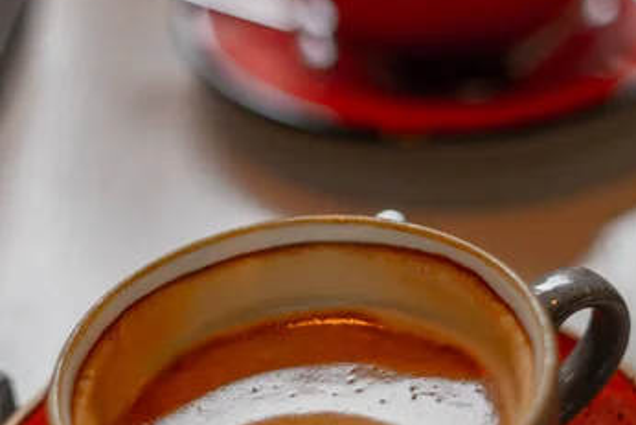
how far is the red saucer under red cup at (550, 83) from the ceramic cup rim at (293, 238) in real life
Report lengths in cm. Roughly is fine.
14 centimeters

Pick the farther one: the red saucer under red cup at (550, 83) or the ceramic cup rim at (293, 238).
the red saucer under red cup

